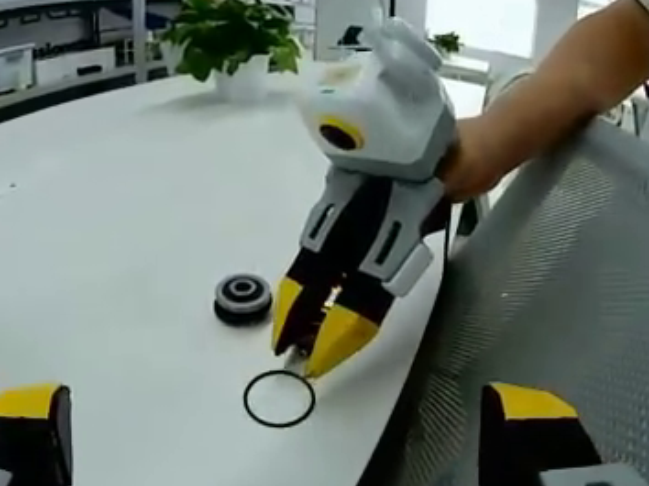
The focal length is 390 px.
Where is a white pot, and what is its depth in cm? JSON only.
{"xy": [248, 83], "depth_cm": 95.4}
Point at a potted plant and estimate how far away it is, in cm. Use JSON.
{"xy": [235, 41], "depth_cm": 87.9}
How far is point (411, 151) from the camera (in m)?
0.191
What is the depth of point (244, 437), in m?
0.196
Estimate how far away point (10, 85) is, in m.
1.795
